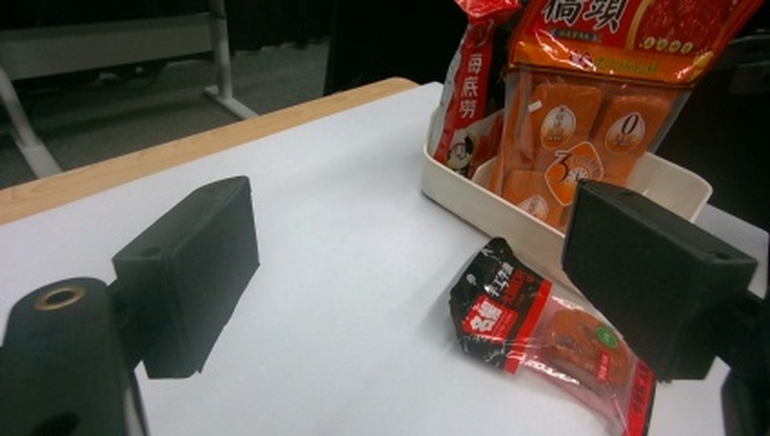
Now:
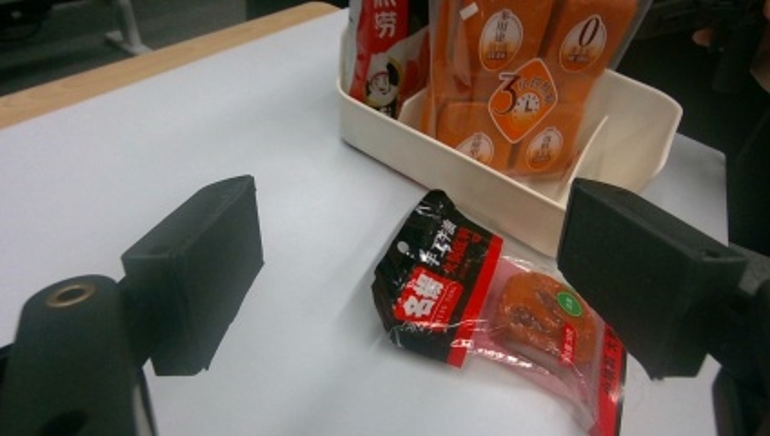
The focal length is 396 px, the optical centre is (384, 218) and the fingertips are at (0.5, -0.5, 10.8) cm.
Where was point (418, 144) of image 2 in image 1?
[486, 200]
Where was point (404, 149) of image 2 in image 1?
[473, 204]
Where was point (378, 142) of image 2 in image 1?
[453, 196]
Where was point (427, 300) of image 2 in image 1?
[489, 320]
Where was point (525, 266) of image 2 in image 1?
[570, 305]
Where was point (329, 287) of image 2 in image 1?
[412, 303]
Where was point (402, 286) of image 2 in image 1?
[469, 307]
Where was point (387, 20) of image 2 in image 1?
[469, 106]
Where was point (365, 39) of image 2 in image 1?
[451, 118]
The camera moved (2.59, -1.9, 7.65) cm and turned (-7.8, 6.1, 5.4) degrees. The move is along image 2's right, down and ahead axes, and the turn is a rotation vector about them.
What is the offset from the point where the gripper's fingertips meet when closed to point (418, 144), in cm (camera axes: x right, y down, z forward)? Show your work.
In image 1: (486, 200)
Lens distortion: small
Corrected for the turn = (486, 200) rotated by (7.8, -6.1, -5.4) degrees = (439, 139)
Parallax in x = 439 - 418 = 21 px
Pixels from centre = 439 - 384 = 55 px
Depth = (focal length × move right - pixels from centre × move ahead) / parallax = (396 × 2.59 - 55 × 7.65) / 21 = (1025.64 - 420.75) / 21 = 604.89 / 21 = 28.8 cm
Right of the camera = (x - centre x) × depth / focal length = (418 - 384) × 28.8 / 396 = 2.5 cm
Down from the camera = (y - centre y) × depth / focal length = (144 - 218) × 28.8 / 396 = -5.4 cm
From the fingertips = (right, down, depth) - fingertips = (2.5, -5.4, 28.8) - (0.5, -0.5, 10.8) = (2.0, -4.9, 18.0) cm
Is that point where the fingertips would close? no
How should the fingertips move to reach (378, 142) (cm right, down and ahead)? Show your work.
In image 1: (453, 196)
Lens distortion: small
Corrected for the turn = (453, 196) rotated by (7.8, -6.1, -5.4) degrees = (406, 137)
Parallax in x = 406 - 378 = 28 px
Pixels from centre = 406 - 384 = 22 px
Depth = (focal length × move right - pixels from centre × move ahead) / parallax = (396 × 2.59 - 22 × 7.65) / 28 = (1025.64 - 168.3) / 28 = 857.34 / 28 = 30.6 cm
Right of the camera = (x - centre x) × depth / focal length = (378 - 384) × 30.6 / 396 = -0.5 cm
Down from the camera = (y - centre y) × depth / focal length = (142 - 218) × 30.6 / 396 = -5.9 cm
From the fingertips = (right, down, depth) - fingertips = (-0.5, -5.9, 30.6) - (0.5, -0.5, 10.8) = (-1.0, -5.4, 19.8) cm
Is that point where the fingertips would close? no
